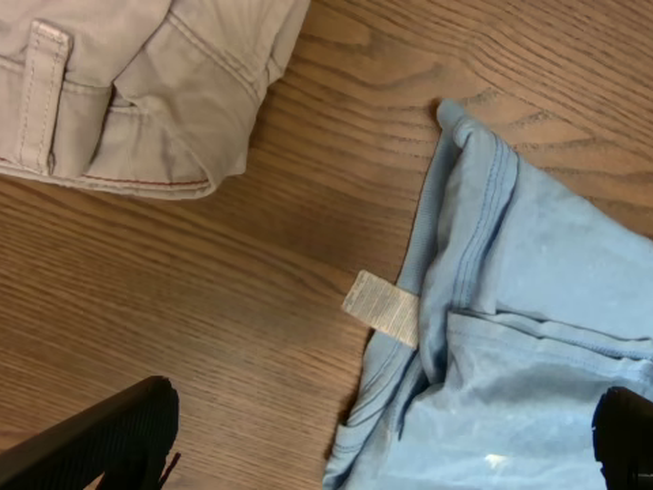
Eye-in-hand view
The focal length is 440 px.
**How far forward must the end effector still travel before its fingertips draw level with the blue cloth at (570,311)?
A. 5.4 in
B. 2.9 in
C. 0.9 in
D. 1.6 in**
A

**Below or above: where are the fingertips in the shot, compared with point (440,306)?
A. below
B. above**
A

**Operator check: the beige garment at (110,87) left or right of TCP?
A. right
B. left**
B

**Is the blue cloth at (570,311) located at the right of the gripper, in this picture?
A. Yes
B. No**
A

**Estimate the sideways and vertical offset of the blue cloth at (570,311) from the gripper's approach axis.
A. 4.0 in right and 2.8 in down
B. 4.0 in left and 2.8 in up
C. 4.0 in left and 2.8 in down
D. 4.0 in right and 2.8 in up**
A

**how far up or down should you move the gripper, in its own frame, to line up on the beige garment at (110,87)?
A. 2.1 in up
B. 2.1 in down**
A

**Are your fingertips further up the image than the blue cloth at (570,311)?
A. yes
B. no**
B

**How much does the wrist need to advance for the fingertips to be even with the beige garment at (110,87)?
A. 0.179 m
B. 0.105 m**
B

